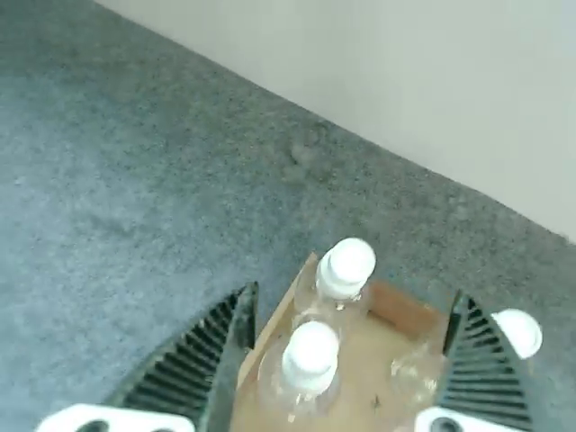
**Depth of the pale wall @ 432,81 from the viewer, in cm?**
around 30.8cm

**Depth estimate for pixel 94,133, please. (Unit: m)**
around 0.365m

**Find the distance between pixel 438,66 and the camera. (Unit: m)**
around 0.295m

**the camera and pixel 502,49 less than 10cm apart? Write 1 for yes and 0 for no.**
0

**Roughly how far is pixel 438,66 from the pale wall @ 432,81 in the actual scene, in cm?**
around 1.5cm

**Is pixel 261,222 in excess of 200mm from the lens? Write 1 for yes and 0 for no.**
1

